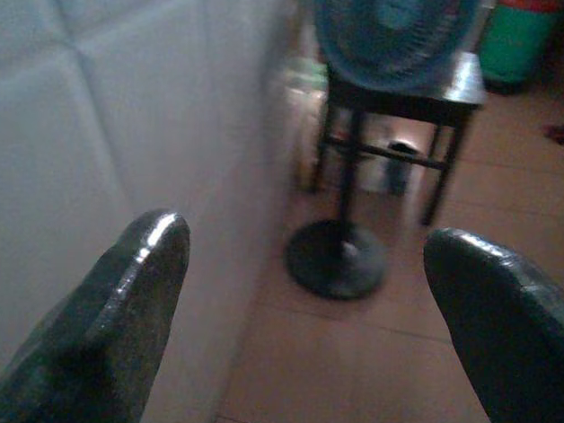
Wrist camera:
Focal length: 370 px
Which of the spot at pixel 462,273 and the spot at pixel 1,259 is the camera farther from? Use a full sentence.
When the spot at pixel 462,273 and the spot at pixel 1,259 are compared by camera distance, the farther is the spot at pixel 1,259.
The spot at pixel 128,277 and the spot at pixel 449,123: which is further from the camera? Use a full sentence.
Between the spot at pixel 449,123 and the spot at pixel 128,277, the one that lies farther from the camera is the spot at pixel 449,123.
How far away does the spot at pixel 441,80 sit from the point where this was shot in millimetres? Use a full sentence.
The spot at pixel 441,80 lies at roughly 865 mm from the camera.
I need to know: is the spot at pixel 346,354 nearer the camera than the spot at pixel 137,409 is?
No
Find the distance between the spot at pixel 137,409 and the spot at pixel 1,259. Give it in millimetres. Use a full sentence.
The spot at pixel 1,259 lies at a distance from the spot at pixel 137,409 of about 193 mm.
